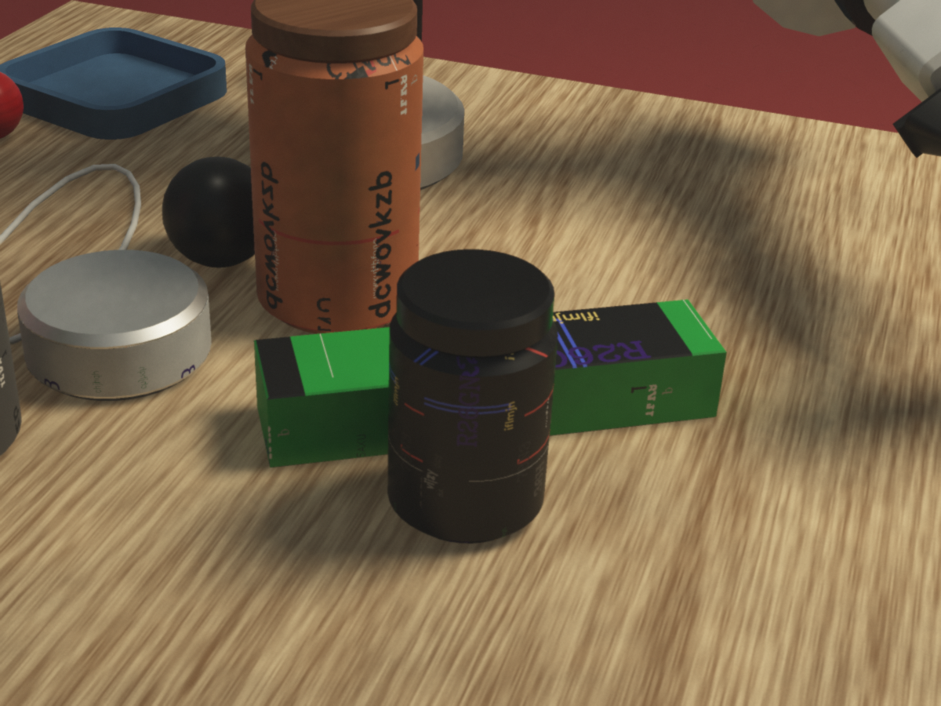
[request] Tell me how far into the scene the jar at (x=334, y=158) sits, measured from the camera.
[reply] 24.9 inches
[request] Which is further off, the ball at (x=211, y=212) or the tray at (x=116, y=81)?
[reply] The tray
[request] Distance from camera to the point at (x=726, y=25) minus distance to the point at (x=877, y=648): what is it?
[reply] 94.7 inches
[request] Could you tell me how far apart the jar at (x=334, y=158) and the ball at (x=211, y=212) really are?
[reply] 3.9 inches
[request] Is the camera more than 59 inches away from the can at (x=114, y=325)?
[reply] Nope
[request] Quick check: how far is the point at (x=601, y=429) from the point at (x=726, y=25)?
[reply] 96.4 inches
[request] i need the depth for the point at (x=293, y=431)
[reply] 23.3 inches
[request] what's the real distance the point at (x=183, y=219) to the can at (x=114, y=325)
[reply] 4.0 inches
